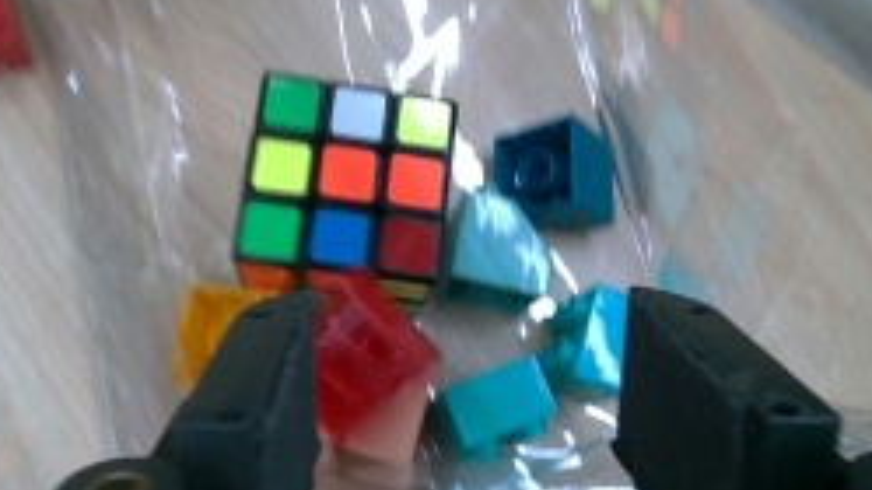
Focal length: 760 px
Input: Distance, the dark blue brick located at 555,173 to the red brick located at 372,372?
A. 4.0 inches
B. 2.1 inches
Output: A
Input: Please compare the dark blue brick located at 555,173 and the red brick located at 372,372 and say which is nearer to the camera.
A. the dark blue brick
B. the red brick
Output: B
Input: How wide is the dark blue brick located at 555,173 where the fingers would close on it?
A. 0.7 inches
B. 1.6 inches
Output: B
